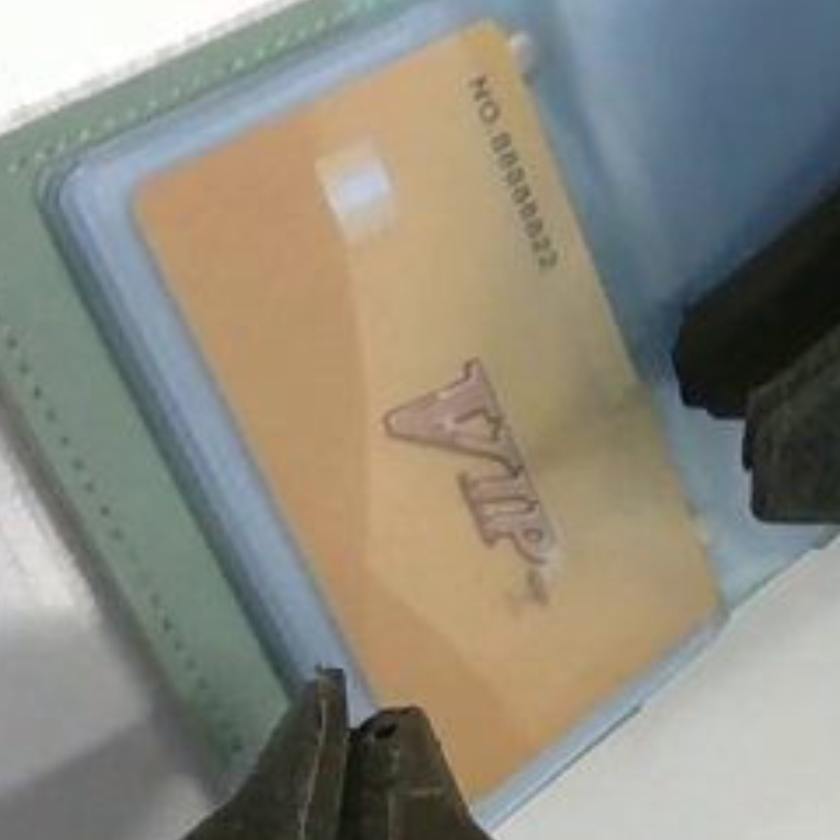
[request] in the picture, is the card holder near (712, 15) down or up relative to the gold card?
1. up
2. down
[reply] 1
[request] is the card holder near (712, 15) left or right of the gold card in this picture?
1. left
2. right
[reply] 2
